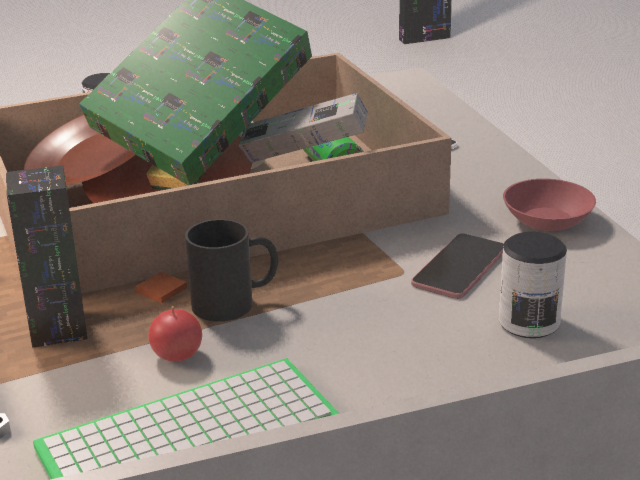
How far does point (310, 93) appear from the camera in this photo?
194.4 cm

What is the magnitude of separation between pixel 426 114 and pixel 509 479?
0.995m

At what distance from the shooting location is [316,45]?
4349mm

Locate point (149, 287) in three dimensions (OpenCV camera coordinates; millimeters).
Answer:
(-220, 61, 1487)

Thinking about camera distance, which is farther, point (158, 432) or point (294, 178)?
point (294, 178)

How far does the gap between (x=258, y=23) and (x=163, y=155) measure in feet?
0.832

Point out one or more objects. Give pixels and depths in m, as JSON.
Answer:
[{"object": "keyboard", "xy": [187, 420], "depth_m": 1.226}, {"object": "tile", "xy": [161, 287], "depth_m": 1.487}]

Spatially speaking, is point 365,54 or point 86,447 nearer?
point 86,447

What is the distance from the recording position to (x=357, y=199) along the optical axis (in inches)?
62.91

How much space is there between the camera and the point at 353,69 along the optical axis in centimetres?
187.3

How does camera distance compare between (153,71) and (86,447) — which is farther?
(153,71)

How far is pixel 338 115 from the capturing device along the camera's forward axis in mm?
1586

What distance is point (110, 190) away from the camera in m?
1.659

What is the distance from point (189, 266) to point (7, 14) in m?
3.680

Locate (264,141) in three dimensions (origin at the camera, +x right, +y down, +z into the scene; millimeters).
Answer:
(-79, -140, 1634)

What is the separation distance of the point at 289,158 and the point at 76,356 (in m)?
0.601

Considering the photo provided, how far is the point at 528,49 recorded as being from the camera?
13.968 feet

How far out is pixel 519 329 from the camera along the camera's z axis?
4.513 feet
